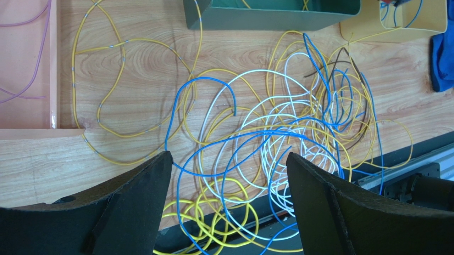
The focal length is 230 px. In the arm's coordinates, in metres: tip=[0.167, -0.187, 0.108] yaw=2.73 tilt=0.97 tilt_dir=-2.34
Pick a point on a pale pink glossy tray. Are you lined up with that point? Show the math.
Pale pink glossy tray: pixel (29, 115)
Going straight down, the gripper lands at: (185, 148)
Gap right in the picture ≈ -0.127 m
Gap up in the picture ≈ 0.029 m
Picture right, in the arm's axes = (cos(yaw), sin(yaw)) = (cos(2.73), sin(2.73)) = (-0.916, 0.400)
Picture up, in the arm's axes = (-sin(yaw), cos(yaw)) = (-0.400, -0.916)
Move = gap right · picture right + gap up · picture up = -0.127 · (-0.916, 0.400) + 0.029 · (-0.400, -0.916) = (0.105, -0.077) m
Target = tip + move = (0.167, -0.187) + (0.105, -0.077) = (0.272, -0.264) m
Length of the move = √(0.105² + (-0.077)²) = 0.130 m
Lined up (within 0.02 m)? 0.130 ≥ 0.02, so no
